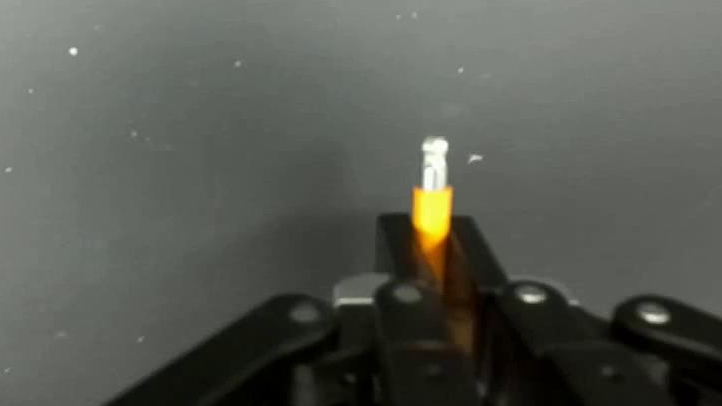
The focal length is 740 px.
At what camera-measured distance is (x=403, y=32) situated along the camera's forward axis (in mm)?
199

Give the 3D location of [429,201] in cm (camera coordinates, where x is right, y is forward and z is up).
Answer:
(1.5, 16.4, 0.0)

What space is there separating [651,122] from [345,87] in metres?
0.09

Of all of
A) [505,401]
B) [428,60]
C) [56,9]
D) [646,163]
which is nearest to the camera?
[505,401]

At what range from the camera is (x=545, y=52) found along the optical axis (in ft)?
0.68

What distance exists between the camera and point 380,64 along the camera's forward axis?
200mm

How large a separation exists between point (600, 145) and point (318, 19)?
0.293 ft

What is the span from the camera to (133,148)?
0.19 m

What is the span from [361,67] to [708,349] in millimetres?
114

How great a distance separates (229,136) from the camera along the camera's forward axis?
197mm

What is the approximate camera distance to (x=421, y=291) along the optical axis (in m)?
0.13

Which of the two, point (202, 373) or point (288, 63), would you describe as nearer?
point (202, 373)

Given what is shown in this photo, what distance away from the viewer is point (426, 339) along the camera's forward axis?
111 mm

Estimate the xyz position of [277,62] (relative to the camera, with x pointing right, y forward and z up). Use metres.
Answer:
(-0.023, 0.194, 0.038)

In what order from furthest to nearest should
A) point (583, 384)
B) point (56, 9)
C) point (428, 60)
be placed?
point (428, 60), point (56, 9), point (583, 384)

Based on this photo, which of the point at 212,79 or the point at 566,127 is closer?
the point at 212,79

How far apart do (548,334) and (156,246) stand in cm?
12.0

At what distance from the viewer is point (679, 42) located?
0.21 metres

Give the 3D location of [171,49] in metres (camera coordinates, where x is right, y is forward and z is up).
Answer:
(-0.050, 0.188, 0.040)

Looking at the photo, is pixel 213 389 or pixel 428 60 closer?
pixel 213 389

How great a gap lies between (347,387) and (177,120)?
0.323 ft

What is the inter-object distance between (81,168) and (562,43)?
0.14 m

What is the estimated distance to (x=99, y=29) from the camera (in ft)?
0.60
